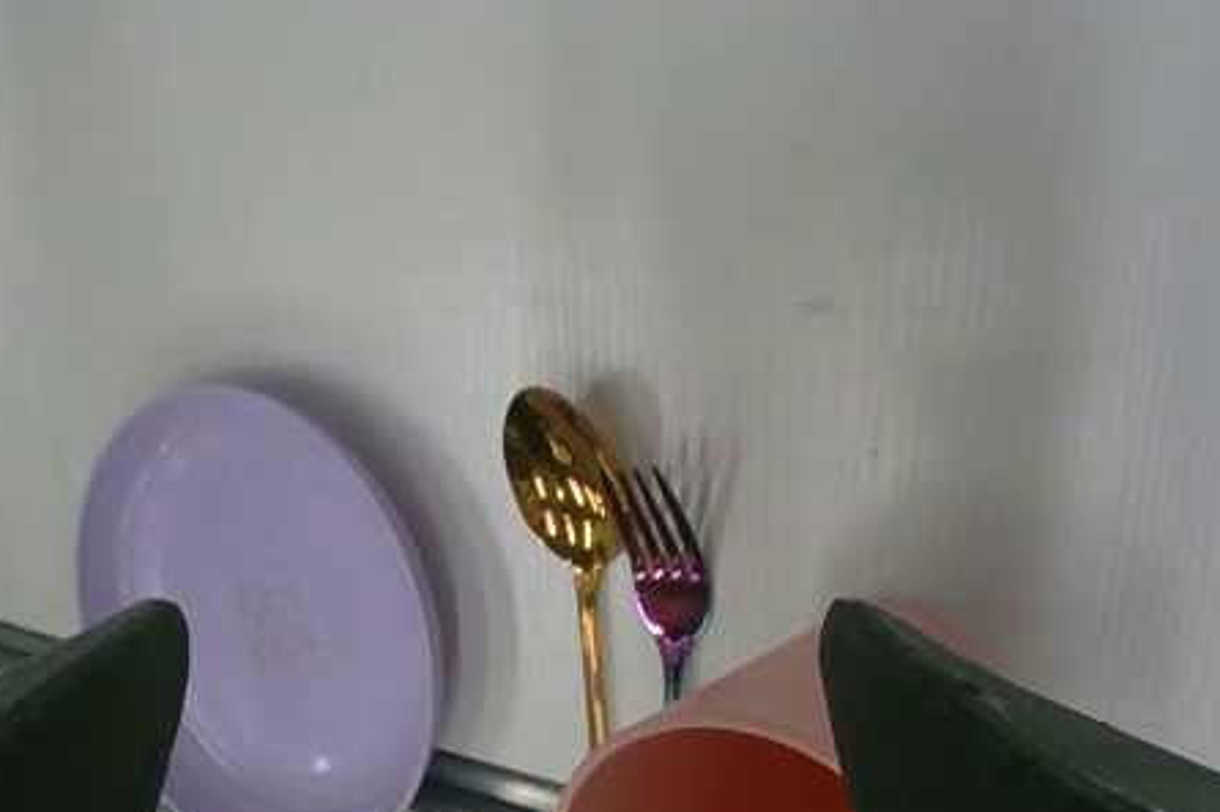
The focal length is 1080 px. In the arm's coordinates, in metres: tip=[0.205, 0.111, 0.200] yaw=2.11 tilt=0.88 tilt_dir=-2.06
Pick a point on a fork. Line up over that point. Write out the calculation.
Fork: pixel (671, 575)
Where the gripper would land: (858, 454)
Error right in the image ≈ -0.055 m
Error up in the image ≈ -0.043 m
Image right, in the arm's axes = (cos(yaw), sin(yaw)) = (cos(2.11), sin(2.11)) = (-0.513, 0.858)
Image up, in the arm's axes = (-sin(yaw), cos(yaw)) = (-0.858, -0.513)
Move = error right × image right + error up × image up = -0.055 × (-0.513, 0.858) + (-0.043) × (-0.858, -0.513) = (0.065, -0.025) m
Target = tip + move = (0.205, 0.111) + (0.065, -0.025) = (0.270, 0.086) m
Distance to move = √(0.065² + (-0.025)²) = 0.070 m
Lined up already (within 0.02 m)? 0.070 ≥ 0.02, so no
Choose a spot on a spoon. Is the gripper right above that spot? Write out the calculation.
Spoon: pixel (562, 466)
Where the gripper would land: (858, 454)
Error right in the image ≈ -0.087 m
Error up in the image ≈ -0.009 m
Image right, in the arm's axes = (cos(yaw), sin(yaw)) = (cos(2.11), sin(2.11)) = (-0.513, 0.858)
Image up, in the arm's axes = (-sin(yaw), cos(yaw)) = (-0.858, -0.513)
Move = error right × image right + error up × image up = -0.087 × (-0.513, 0.858) + (-0.009) × (-0.858, -0.513) = (0.052, -0.070) m
Target = tip + move = (0.205, 0.111) + (0.052, -0.070) = (0.257, 0.041) m
Distance to move = √(0.052² + (-0.070)²) = 0.087 m
Lined up (within 0.02 m)? 0.087 ≥ 0.02, so no
